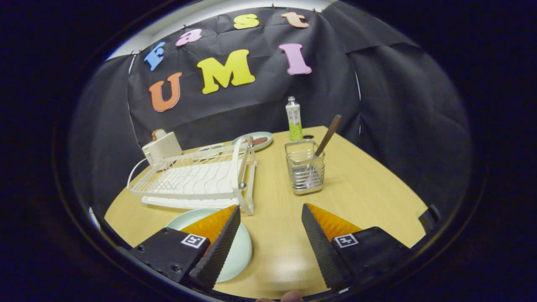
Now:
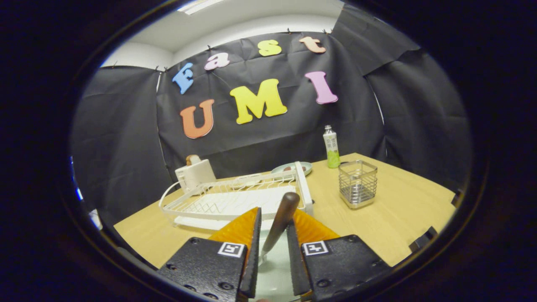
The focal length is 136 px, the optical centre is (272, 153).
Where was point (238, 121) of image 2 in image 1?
[204, 90]
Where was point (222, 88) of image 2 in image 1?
[190, 61]
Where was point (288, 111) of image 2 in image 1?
[256, 80]
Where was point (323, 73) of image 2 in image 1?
[299, 45]
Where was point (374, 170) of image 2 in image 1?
[322, 156]
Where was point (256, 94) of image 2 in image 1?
[223, 64]
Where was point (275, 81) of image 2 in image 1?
[245, 52]
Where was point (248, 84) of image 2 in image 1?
[217, 55]
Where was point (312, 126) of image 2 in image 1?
[280, 96]
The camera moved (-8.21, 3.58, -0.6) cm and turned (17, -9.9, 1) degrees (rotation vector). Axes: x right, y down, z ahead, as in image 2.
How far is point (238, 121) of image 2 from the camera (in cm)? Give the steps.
In image 1: (204, 90)
Lens distortion: too large to triangulate
Estimated depth ≈ 89.8 cm
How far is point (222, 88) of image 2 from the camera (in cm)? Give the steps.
In image 1: (190, 61)
Lens distortion: too large to triangulate
Estimated depth ≈ 85.7 cm
